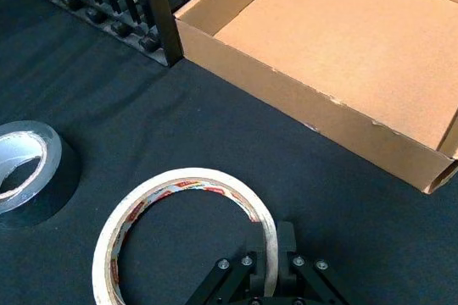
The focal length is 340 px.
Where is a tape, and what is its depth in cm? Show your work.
Pixel: (13, 143)
Edges: (32, 121), (32, 224)
Size in pixels = 224 - 121 = 103 px
Actual size ≈ 6.0 cm
Depth = focal length * actual size / size in pixels = 340 * 6.0 / 103 = 19.8 cm
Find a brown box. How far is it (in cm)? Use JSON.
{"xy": [376, 35], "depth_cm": 27.2}
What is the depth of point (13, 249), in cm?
18.1
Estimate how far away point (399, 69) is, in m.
0.249
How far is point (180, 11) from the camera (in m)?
0.231
